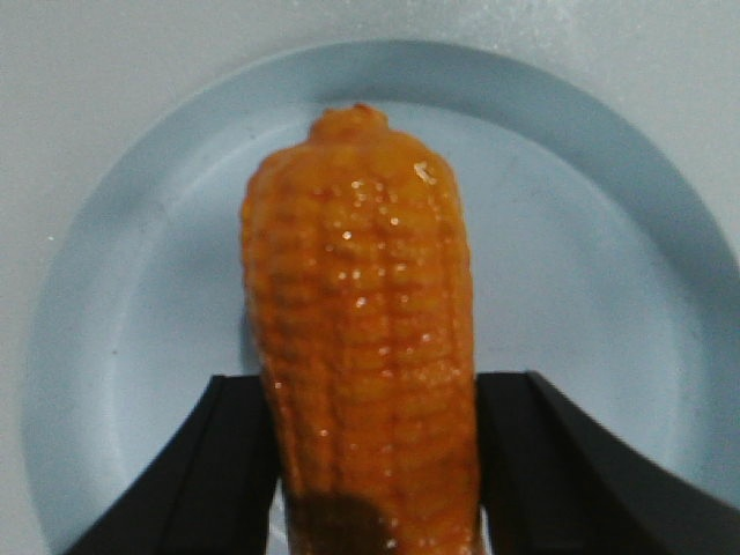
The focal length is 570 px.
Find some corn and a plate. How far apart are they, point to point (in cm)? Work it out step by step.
Corn: pixel (355, 254), depth ≈ 9.6 cm
Plate: pixel (605, 268), depth ≈ 15.8 cm
Offset across the image ≈ 6.8 cm
Depth offset = 15.8 - 9.6 = 6.2 cm
Distance = √(offset across the image² + depth offset²) = √(6.8² + 6.2²) = 9.2 cm
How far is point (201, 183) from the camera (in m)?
0.158
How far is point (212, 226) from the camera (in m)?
0.157
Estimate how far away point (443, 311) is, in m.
0.102
